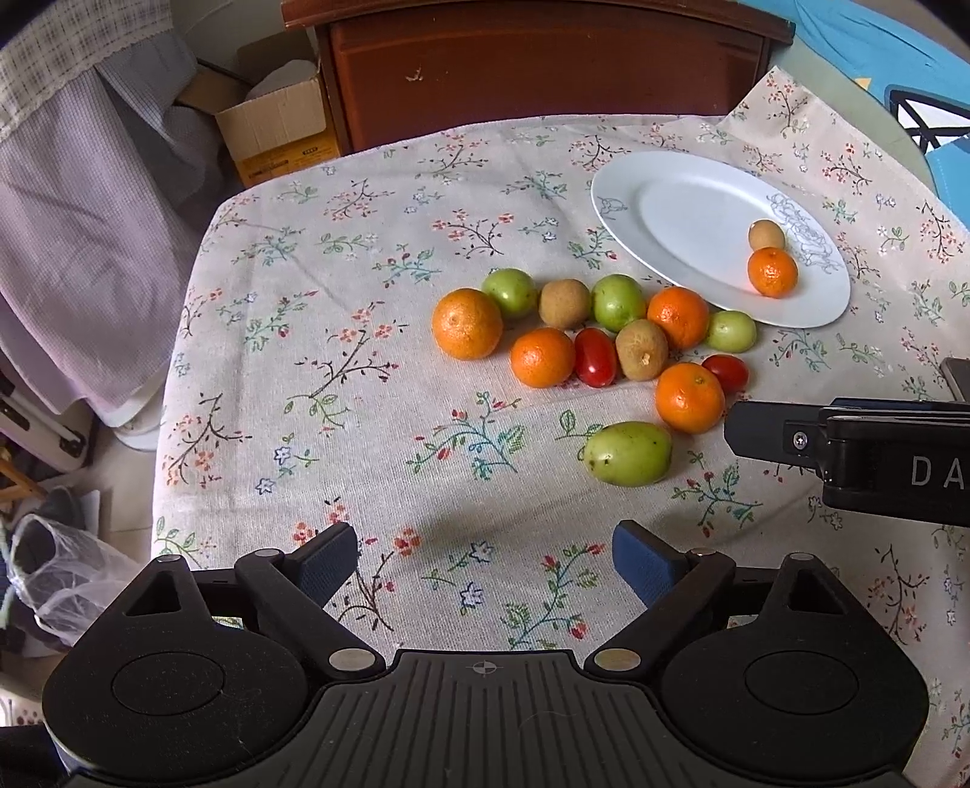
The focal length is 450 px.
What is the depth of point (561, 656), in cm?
6.1
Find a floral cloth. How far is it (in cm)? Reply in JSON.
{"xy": [314, 406], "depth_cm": 21.4}
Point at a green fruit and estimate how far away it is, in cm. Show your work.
Position in the image: (628, 453)
Edge pixels: (627, 422), (627, 486)
Size in pixels = 486 - 422 = 64 px
Real size ≈ 2.6 cm
Distance from the camera = focal length * real size / size in pixels = 450 * 2.6 / 64 = 18.3 cm
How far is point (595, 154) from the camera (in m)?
0.333
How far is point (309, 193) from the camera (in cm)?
32.4
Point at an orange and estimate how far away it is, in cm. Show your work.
Position in the image: (466, 321)
Edge pixels: (460, 289), (473, 359)
Size in pixels = sqrt((473 - 460)^2 + (359 - 289)^2) = 71 px
Real size ≈ 3.4 cm
Distance from the camera = focal length * real size / size in pixels = 450 * 3.4 / 71 = 21.5 cm
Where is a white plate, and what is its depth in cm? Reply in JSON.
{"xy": [682, 211], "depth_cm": 28.9}
